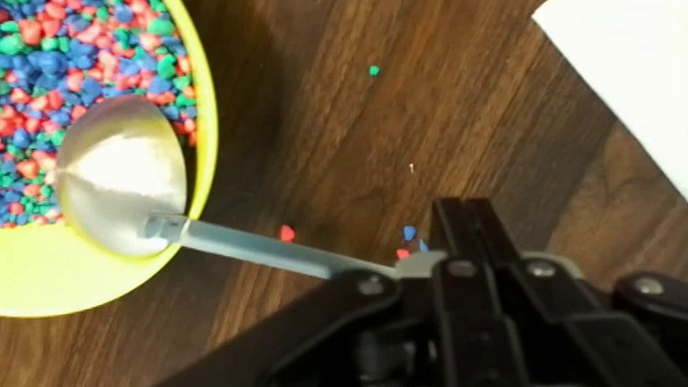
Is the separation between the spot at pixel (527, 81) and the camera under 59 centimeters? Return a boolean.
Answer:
true
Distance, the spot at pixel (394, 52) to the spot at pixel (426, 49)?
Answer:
1.4 centimeters
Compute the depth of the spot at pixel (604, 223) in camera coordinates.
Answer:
31.0 centimeters
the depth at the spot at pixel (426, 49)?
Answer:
28.1 centimeters
